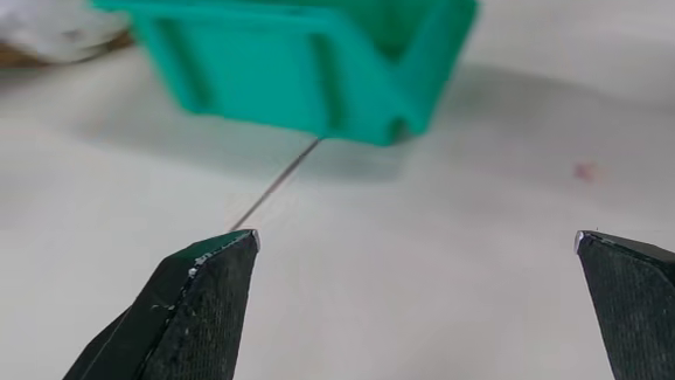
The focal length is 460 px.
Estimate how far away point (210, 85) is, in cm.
27.5
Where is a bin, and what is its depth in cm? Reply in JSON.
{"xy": [346, 50], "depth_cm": 22.0}
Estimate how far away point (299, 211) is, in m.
0.24
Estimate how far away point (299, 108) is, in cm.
26.1
